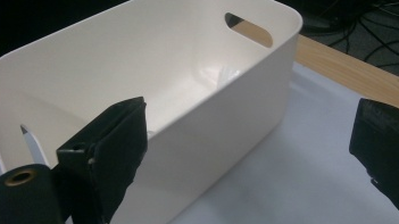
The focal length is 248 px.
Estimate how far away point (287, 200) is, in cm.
26.1
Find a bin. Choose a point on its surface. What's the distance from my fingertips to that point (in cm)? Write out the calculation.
Where the fingertips would meet: pixel (243, 112), depth ≈ 11.2 cm
Bin: pixel (171, 68), depth ≈ 37.4 cm
Forward = object depth - fingertip depth = 37.4 - 11.2 = 26.2 cm
Right of the fingertips ≈ -8.8 cm
Down from the fingertips ≈ -5.0 cm
Distance = √(forward² + right² + down²) = √(26.2² + (-8.8)² + (-5.0)²) = 28.1 cm
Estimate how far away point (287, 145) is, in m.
0.306
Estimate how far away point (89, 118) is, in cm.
31.9
